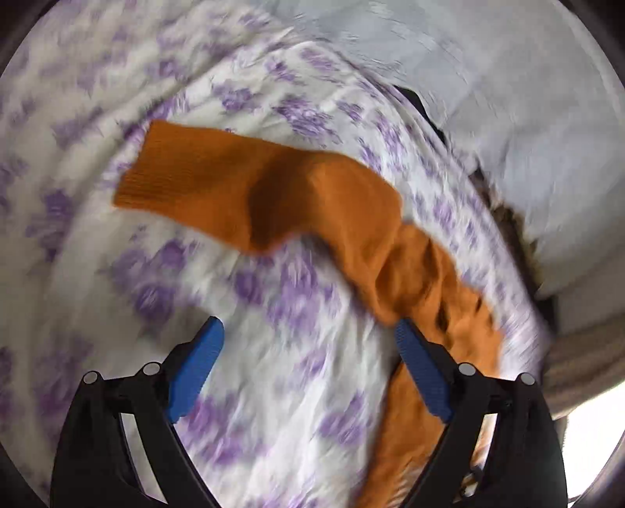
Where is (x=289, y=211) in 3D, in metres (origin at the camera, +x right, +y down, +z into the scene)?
(-0.012, -0.026, 0.137)

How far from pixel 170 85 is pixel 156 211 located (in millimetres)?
136

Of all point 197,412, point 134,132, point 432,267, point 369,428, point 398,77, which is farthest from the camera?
point 398,77

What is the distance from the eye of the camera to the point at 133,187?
108 mm

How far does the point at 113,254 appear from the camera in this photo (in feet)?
0.30

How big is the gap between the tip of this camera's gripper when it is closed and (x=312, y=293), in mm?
28

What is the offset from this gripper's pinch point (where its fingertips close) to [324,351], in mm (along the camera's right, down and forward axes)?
(10, 27, 20)

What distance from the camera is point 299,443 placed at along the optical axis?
117 millimetres

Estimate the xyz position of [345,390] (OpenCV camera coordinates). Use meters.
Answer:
(0.026, 0.098, 0.156)

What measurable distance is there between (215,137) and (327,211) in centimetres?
10.0

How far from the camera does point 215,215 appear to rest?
0.428 ft

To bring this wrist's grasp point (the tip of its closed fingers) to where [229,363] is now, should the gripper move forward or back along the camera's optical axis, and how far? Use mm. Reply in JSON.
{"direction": "back", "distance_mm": 21}

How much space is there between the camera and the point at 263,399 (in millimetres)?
112

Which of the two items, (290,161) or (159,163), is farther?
(290,161)

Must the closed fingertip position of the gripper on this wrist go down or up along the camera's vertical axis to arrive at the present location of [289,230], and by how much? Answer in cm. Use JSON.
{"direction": "up", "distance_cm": 5.0}

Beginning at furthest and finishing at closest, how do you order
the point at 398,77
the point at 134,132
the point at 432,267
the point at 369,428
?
the point at 398,77 > the point at 432,267 > the point at 369,428 > the point at 134,132

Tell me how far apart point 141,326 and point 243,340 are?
54mm

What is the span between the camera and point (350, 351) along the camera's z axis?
0.562 feet

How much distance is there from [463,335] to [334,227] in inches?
9.50

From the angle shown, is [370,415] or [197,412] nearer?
[197,412]

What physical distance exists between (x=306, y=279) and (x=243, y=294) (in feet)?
0.15

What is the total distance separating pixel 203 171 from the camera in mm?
136

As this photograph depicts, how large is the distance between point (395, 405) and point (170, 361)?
0.18 metres

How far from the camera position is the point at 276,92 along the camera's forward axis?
21.7 cm

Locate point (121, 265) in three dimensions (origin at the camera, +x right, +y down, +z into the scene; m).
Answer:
(-0.094, 0.005, 0.093)

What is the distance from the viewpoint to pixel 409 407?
0.574ft

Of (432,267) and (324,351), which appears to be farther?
(432,267)
